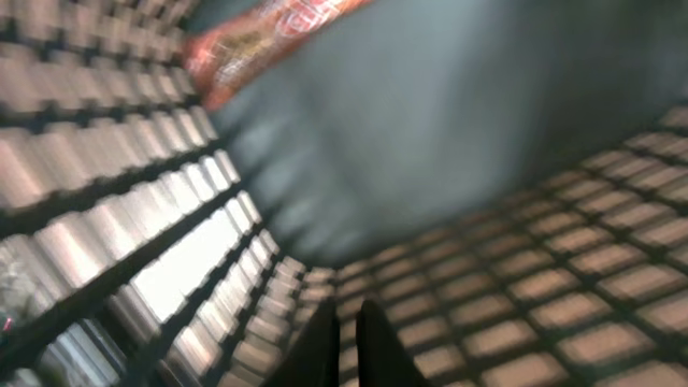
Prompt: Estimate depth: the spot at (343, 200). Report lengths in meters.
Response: Seen from the camera, the spot at (343, 200) lies at a depth of 0.294 m.

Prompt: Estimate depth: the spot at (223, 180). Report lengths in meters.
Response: Seen from the camera, the spot at (223, 180) lies at a depth of 0.273 m.

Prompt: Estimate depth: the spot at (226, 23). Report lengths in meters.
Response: Seen from the camera, the spot at (226, 23) lies at a depth of 0.261 m.

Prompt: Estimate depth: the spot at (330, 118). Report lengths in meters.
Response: Seen from the camera, the spot at (330, 118) lies at a depth of 0.283 m.

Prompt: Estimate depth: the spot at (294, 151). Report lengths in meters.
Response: Seen from the camera, the spot at (294, 151) lies at a depth of 0.288 m.

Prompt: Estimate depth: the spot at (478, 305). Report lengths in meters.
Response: Seen from the camera, the spot at (478, 305) lies at a depth of 0.201 m.

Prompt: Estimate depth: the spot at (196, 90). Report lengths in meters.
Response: From the look of it, the spot at (196, 90) is 0.271 m from the camera.

